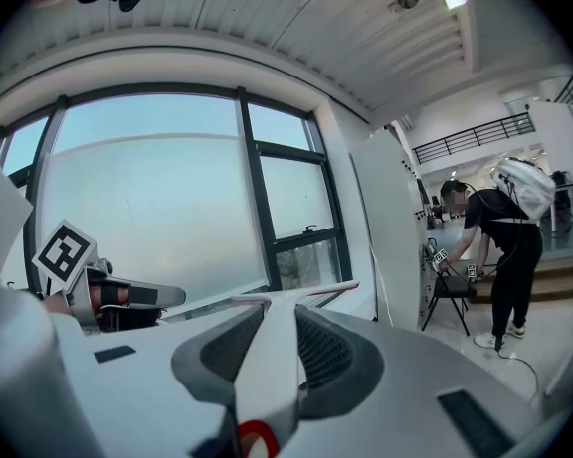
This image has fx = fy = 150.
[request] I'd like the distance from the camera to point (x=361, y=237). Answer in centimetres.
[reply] ~145.2 cm
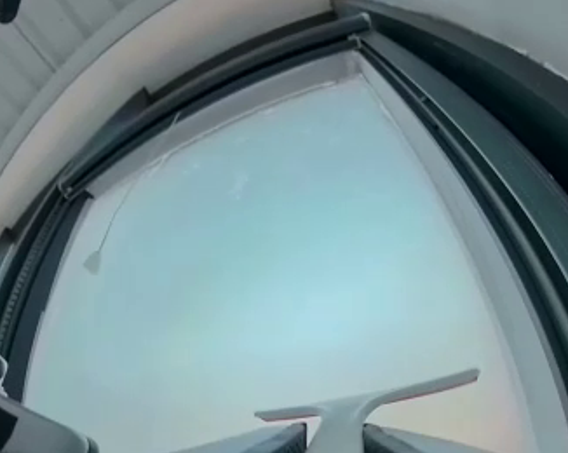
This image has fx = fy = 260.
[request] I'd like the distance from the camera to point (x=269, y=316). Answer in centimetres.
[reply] ~23.0 cm
